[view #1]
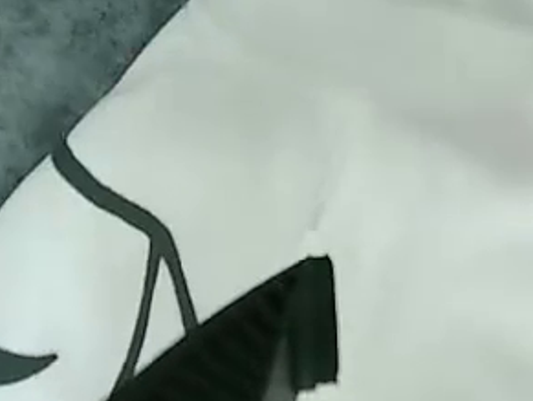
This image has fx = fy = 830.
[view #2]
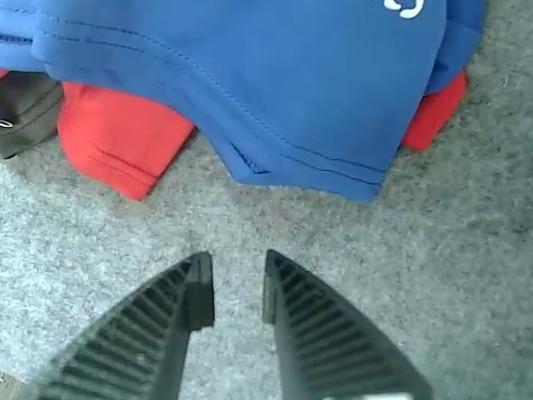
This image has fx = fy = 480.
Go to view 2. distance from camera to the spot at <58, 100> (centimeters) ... 23.4
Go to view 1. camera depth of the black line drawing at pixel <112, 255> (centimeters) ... 16.6
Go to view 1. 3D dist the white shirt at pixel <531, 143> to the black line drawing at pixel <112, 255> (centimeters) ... 8.2
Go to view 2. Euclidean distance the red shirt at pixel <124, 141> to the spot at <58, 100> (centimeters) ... 4.3
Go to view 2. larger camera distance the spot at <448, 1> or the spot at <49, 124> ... spot at <49, 124>
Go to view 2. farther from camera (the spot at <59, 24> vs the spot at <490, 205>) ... spot at <490, 205>
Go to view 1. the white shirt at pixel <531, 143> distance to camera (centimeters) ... 14.4
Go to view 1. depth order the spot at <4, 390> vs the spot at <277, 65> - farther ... spot at <4, 390>
